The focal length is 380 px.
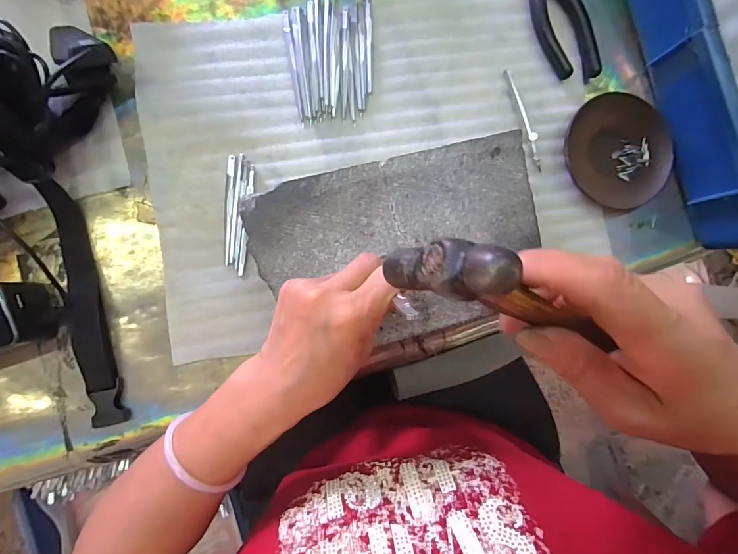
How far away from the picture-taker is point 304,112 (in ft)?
1.206

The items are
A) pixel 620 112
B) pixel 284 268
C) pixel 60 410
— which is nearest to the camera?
pixel 284 268

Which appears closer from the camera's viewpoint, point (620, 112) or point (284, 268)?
point (284, 268)

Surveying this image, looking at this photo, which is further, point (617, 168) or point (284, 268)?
point (617, 168)

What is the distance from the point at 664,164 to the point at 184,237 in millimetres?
493

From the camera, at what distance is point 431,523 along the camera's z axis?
237 mm

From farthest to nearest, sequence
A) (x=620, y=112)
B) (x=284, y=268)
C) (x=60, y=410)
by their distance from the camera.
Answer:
(x=620, y=112)
(x=60, y=410)
(x=284, y=268)

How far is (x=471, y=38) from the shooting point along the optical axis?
388 millimetres

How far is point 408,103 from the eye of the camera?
382mm

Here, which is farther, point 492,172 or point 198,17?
point 198,17

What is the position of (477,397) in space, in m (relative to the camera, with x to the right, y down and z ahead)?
(0.147, 0.164, 0.516)

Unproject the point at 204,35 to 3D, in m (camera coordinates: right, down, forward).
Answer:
(-0.157, -0.231, 0.364)

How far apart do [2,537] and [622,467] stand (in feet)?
4.869

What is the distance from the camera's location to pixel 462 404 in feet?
1.729

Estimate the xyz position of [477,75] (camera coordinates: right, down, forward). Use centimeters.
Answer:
(11.2, -20.7, 39.0)

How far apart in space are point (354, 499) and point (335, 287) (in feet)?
0.473

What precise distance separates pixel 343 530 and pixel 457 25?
1.487 ft

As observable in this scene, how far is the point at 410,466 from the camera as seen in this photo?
0.891 feet

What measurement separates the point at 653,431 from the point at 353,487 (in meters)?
0.184

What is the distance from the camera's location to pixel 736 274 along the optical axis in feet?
3.452

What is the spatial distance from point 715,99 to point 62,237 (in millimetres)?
606

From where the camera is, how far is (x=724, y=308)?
0.763 m

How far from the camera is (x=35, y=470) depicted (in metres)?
0.348
